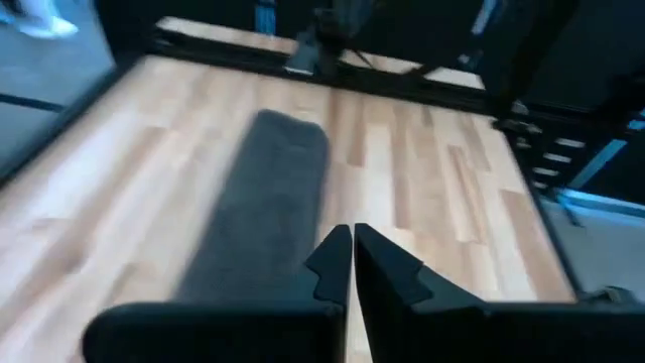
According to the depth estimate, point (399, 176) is 529 mm from the camera.
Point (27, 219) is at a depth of 384 mm.
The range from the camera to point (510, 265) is 437 mm.
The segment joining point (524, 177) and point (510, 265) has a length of 210 mm.
